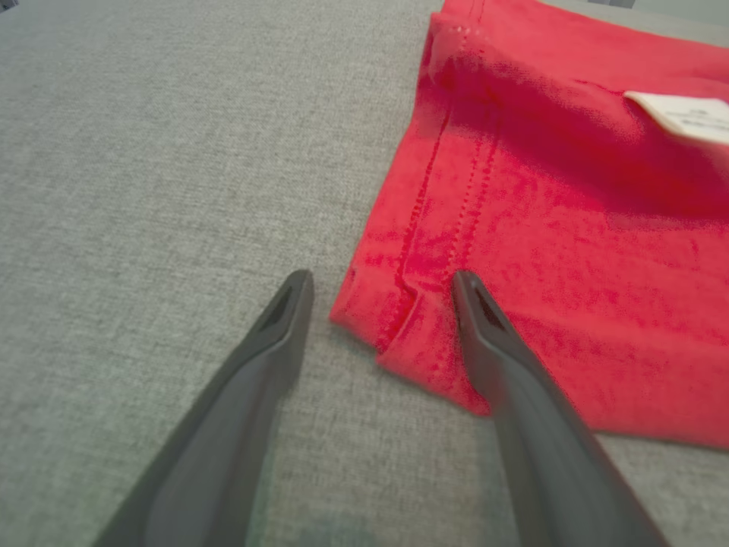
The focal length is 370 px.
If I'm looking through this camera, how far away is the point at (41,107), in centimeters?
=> around 14.8 cm
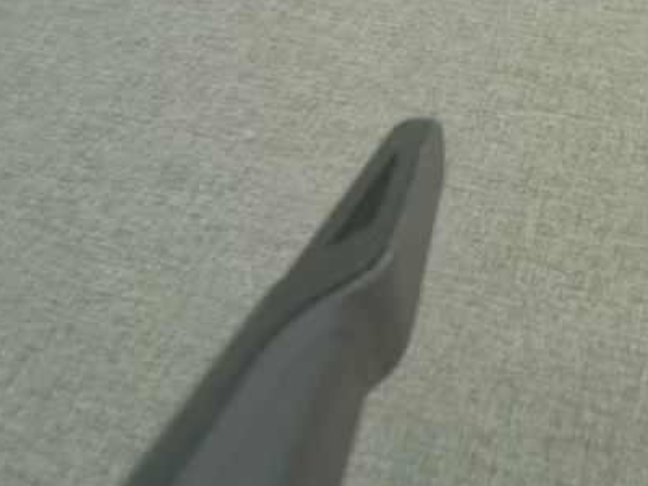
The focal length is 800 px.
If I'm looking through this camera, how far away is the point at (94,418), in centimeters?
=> around 17.7 cm
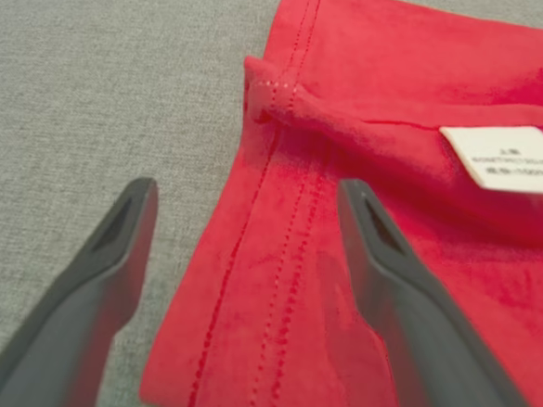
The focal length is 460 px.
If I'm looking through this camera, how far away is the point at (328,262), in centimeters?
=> around 12.6 cm
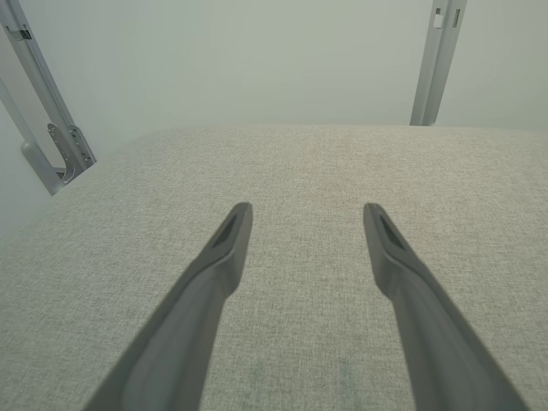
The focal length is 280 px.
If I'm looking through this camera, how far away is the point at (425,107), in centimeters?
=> around 65.8 cm
